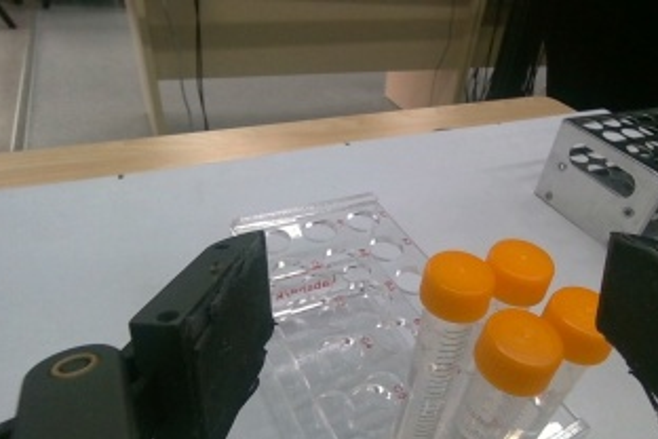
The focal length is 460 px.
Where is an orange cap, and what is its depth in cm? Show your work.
Pixel: (517, 353)
Opposite edges: (481, 334), (554, 370)
Size in the image = sqrt((554 - 481)^2 + (370 - 334)^2) = 81 px
Actual size: about 1.9 cm
Distance from the camera = focal length * actual size / size in the image = 460 * 1.9 / 81 = 10.8 cm
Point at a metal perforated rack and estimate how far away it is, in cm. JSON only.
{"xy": [604, 184], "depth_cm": 35.8}
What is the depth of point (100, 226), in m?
0.308
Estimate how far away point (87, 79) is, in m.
2.154
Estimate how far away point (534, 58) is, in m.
1.498
